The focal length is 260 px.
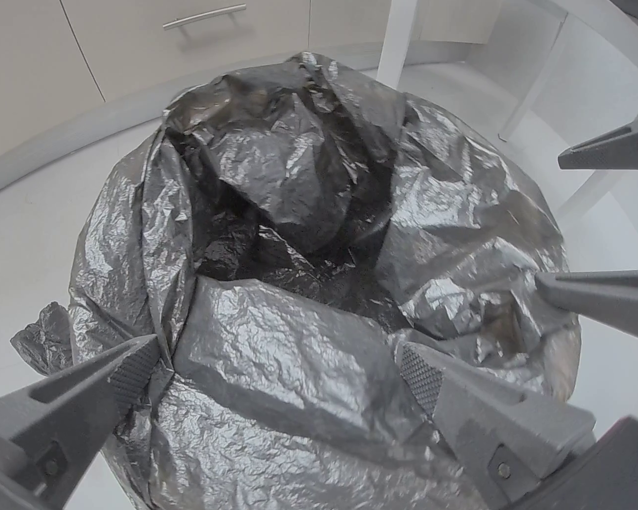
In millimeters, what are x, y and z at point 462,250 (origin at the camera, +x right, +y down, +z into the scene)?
(74, -1, 125)

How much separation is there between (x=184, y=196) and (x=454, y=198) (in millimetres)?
136

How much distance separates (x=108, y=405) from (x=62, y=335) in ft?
0.78

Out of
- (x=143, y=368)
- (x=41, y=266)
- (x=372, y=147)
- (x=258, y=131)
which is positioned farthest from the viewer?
(x=41, y=266)

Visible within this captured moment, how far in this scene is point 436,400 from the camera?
0.08 meters

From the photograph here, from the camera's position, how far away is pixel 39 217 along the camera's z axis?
317mm

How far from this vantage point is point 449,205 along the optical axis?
0.13 metres

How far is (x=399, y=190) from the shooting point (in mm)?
141

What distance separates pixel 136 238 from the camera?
0.09m

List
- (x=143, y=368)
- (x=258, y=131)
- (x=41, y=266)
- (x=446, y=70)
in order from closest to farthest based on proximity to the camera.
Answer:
1. (x=143, y=368)
2. (x=258, y=131)
3. (x=41, y=266)
4. (x=446, y=70)

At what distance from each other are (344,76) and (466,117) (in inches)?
26.39

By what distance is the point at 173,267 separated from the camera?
0.09 m

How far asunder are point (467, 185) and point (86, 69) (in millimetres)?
569

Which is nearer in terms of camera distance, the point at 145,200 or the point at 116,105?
the point at 145,200

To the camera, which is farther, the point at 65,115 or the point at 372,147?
the point at 65,115

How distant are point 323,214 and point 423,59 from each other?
93.1 centimetres

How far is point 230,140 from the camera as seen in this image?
0.385ft

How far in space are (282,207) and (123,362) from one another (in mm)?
102

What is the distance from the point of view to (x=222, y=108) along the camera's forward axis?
0.369ft

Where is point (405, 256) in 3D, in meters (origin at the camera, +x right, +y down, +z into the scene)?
(0.048, 0.001, 0.140)

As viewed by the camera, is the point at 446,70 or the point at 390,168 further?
the point at 446,70

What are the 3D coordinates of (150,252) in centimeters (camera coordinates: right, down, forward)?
(-6.7, 0.0, 8.8)

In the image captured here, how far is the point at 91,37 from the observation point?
0.703 ft
